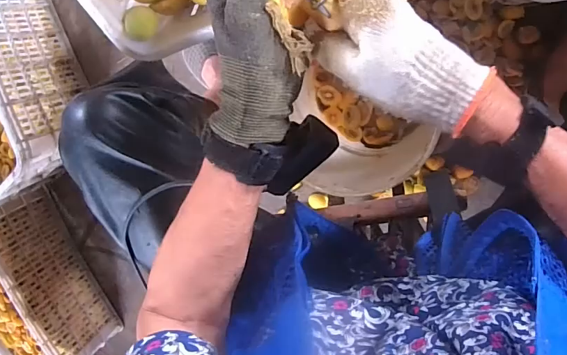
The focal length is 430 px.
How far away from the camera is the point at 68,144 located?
40.3 centimetres

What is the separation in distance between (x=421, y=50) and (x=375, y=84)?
0.037m

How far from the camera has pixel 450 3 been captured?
1.924ft

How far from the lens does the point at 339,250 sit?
0.398m

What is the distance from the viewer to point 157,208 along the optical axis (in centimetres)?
41.9

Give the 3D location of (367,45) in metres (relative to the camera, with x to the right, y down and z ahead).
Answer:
(0.052, -0.082, 0.255)

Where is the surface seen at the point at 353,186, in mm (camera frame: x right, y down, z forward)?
(95, 13, 580)

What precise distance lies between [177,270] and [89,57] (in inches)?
31.09

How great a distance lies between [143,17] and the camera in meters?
0.449

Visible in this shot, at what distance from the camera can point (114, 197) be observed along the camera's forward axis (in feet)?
1.339

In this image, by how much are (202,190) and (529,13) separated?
62.3cm

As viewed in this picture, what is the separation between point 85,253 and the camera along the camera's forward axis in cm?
108.3

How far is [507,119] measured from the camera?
240 millimetres

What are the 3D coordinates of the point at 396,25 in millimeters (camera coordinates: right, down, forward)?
(70, -94, 248)

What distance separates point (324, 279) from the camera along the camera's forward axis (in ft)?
1.186
